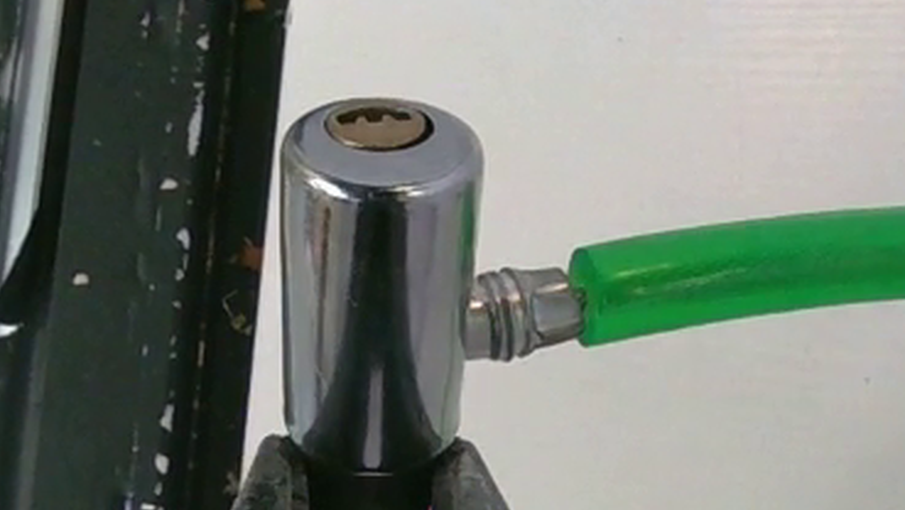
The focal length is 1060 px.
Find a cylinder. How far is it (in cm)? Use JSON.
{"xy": [376, 155], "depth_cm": 10.7}
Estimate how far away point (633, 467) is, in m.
0.29
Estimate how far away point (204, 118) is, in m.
0.32
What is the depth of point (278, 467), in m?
0.13
